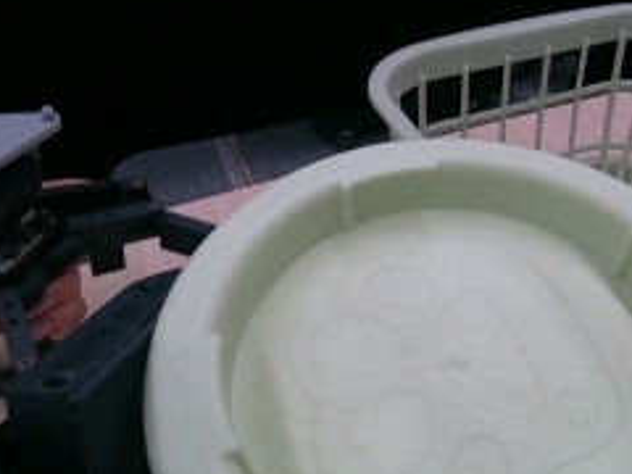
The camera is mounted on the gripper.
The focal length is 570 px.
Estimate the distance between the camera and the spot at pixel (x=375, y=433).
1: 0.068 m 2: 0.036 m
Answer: 1
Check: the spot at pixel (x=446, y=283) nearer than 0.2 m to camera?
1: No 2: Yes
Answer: 2
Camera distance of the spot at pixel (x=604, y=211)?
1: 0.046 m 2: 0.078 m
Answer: 2
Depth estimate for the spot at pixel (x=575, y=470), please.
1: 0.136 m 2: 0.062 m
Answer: 2
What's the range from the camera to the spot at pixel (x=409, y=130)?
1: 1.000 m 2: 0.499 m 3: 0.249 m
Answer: 3
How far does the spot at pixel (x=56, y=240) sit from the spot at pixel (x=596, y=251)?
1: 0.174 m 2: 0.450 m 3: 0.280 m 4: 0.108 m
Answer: 3
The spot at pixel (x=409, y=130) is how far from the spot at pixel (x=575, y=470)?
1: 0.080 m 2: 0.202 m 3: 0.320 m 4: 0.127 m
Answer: 2
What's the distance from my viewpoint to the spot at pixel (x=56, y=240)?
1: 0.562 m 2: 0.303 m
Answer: 2
